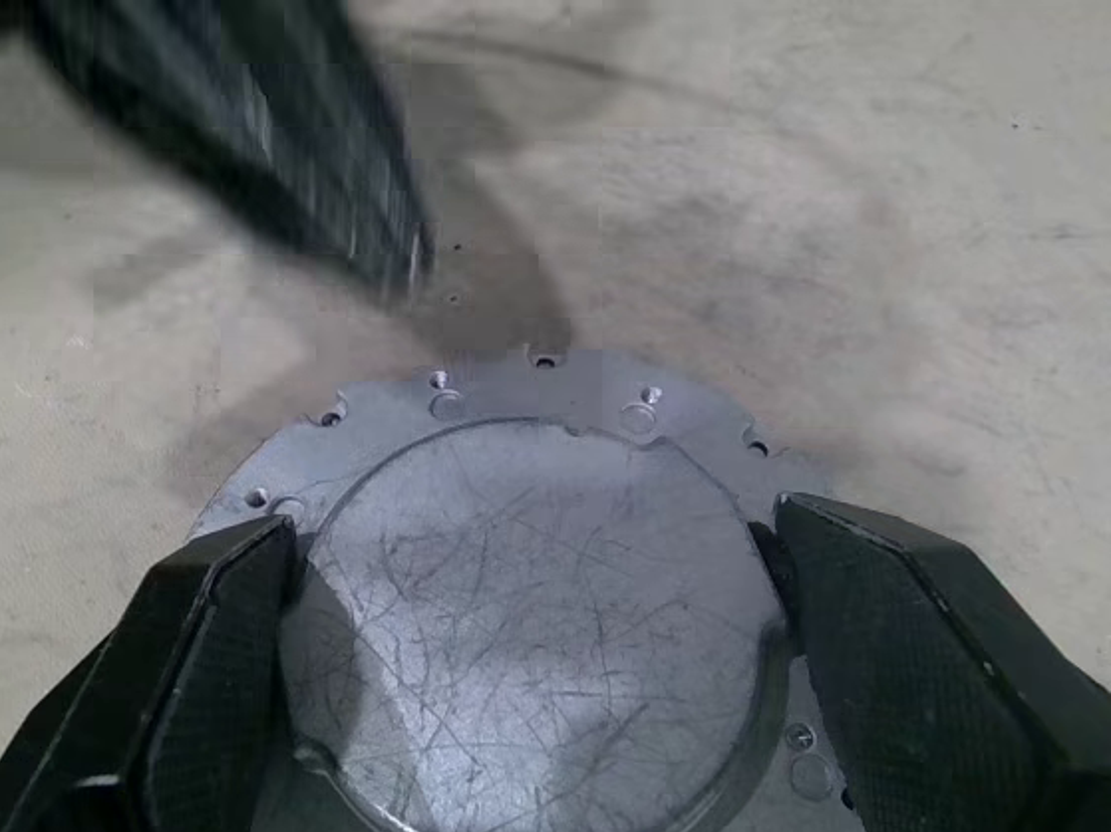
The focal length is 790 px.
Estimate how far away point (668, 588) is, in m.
0.098
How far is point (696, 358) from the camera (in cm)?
15.8
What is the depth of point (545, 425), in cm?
11.3
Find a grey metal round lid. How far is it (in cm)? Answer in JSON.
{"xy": [521, 640], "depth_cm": 9.5}
